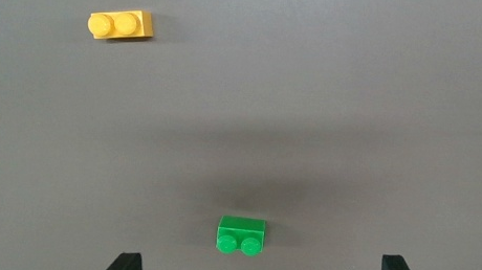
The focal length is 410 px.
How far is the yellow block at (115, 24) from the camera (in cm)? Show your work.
Physical size ≈ 7.2 cm
Edge pixels: (88, 25), (151, 23)
Size in pixels = √((151 − 88)² + (25 − 23)²) = 63 px
Depth = focal length × physical size ÷ size in pixels = 410 × 7.2 ÷ 63 = 46.9 cm
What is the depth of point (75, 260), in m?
0.59
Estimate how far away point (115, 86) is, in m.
0.55
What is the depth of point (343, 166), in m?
0.57
